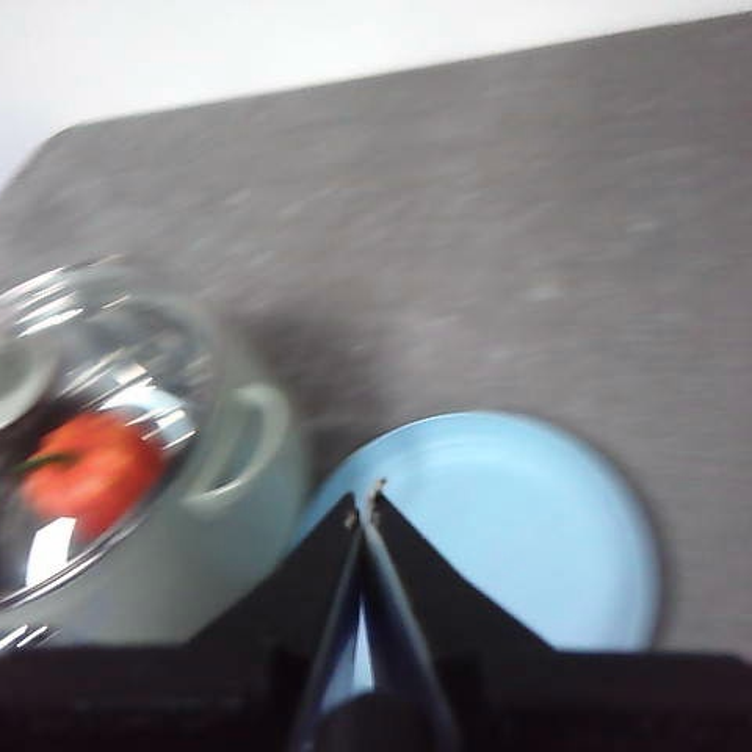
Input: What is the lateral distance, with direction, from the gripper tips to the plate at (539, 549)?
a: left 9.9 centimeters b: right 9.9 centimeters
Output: b
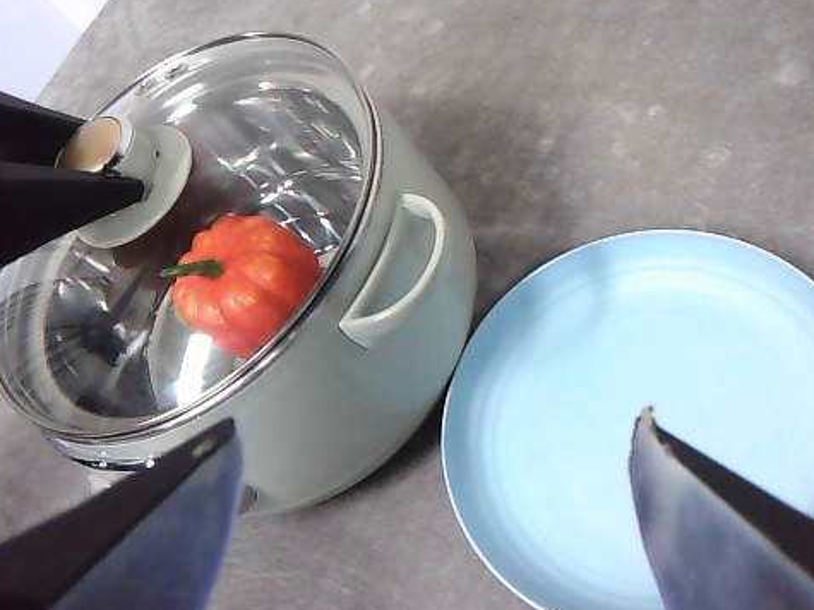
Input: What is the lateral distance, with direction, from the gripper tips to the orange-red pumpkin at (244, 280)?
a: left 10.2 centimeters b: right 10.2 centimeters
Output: a
